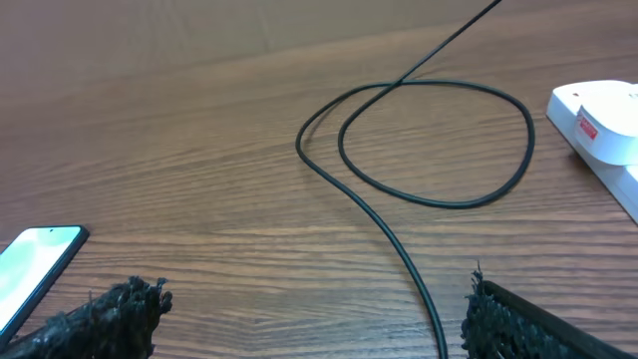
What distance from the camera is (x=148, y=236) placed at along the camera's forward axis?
0.932 feet

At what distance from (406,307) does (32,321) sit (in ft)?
0.91

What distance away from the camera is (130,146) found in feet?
1.34

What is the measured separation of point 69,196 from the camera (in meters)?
0.35

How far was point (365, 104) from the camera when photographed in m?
0.36

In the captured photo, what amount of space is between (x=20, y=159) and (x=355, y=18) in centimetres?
52.4

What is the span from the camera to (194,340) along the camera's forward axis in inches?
8.18

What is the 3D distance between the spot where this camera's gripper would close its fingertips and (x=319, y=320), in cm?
11.9

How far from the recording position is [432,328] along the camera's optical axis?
0.607 feet

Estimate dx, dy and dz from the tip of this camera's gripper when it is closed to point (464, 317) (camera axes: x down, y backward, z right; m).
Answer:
(0.046, -0.090, 0.085)

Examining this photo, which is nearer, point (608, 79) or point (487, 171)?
point (487, 171)

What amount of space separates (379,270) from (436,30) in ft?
1.33

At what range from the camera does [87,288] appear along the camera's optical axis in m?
0.26

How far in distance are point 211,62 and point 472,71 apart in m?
0.42

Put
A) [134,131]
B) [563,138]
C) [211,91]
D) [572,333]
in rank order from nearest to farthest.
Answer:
1. [572,333]
2. [563,138]
3. [134,131]
4. [211,91]

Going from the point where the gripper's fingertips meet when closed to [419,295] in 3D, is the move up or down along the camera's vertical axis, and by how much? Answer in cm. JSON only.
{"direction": "down", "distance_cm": 3.8}

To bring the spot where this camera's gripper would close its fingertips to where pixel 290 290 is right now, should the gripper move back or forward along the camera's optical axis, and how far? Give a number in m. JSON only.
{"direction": "forward", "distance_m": 0.125}

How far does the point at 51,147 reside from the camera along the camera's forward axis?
45.4cm

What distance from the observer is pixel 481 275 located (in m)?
0.20

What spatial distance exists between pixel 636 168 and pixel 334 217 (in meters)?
0.20

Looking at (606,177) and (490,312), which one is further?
(606,177)

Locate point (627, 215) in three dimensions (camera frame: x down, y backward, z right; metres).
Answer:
(0.025, -0.209, 0.203)

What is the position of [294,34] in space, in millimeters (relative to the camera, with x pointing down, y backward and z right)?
(-233, -524, -35)

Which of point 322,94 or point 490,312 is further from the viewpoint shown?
point 322,94

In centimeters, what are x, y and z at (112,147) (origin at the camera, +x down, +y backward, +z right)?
(-4.0, -41.5, -26.4)

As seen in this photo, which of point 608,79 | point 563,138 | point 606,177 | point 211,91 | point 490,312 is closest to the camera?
point 490,312

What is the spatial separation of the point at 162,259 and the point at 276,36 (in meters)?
0.41
